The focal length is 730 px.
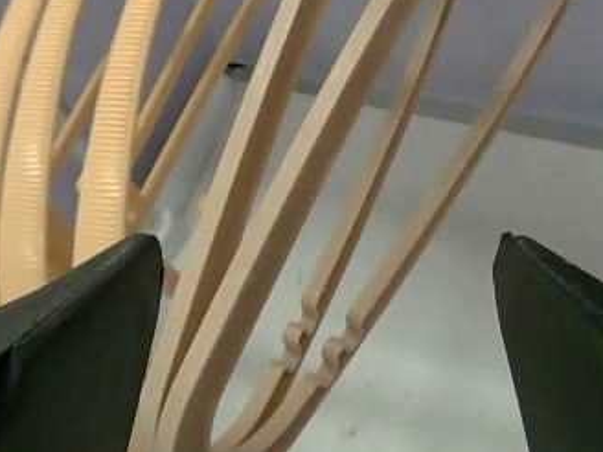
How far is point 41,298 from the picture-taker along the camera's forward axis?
11.0 cm

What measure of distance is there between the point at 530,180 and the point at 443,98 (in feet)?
0.414

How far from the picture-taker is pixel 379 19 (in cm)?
19.5

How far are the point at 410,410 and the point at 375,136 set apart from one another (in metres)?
0.253

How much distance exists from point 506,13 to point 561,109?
0.370 feet

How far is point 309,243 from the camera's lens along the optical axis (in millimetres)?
625

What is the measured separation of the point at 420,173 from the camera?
2.066 ft

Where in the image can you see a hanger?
(317, 346)

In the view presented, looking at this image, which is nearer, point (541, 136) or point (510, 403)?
point (510, 403)

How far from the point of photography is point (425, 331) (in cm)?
55.2

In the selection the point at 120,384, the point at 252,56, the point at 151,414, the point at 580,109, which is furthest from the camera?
the point at 252,56

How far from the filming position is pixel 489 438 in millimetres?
498

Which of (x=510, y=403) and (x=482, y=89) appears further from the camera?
(x=482, y=89)

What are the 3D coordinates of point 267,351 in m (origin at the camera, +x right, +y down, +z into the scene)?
(-0.026, 0.097, 0.583)

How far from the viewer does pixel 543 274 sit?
117 mm

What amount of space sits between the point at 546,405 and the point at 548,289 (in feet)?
0.060

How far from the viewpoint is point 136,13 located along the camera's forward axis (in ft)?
0.723

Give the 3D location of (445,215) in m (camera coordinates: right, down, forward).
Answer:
(0.120, -0.009, 0.600)
